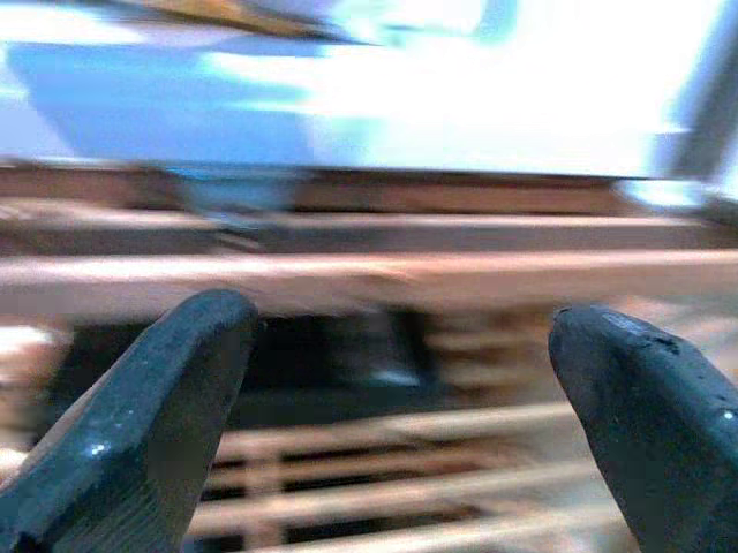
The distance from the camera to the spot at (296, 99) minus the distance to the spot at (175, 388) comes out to 4.7 inches.
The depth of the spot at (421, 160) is 8.0 inches.
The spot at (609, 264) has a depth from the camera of 6.7 inches.
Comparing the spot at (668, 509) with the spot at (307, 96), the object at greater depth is the spot at (307, 96).
